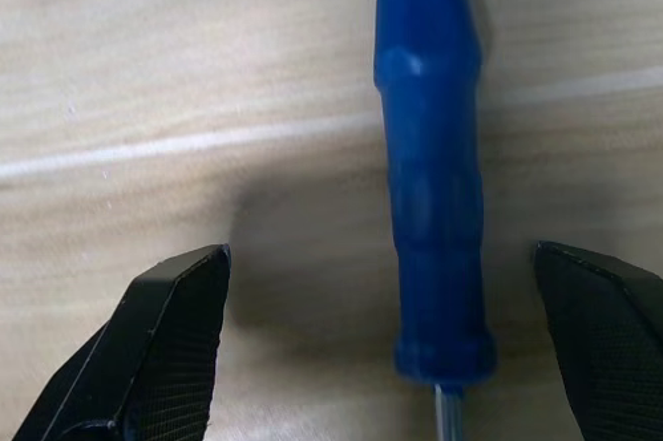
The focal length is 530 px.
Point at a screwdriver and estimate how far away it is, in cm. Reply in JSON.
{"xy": [432, 161], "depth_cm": 9.6}
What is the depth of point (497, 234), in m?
0.104
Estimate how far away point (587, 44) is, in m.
0.109
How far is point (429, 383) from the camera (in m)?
0.092
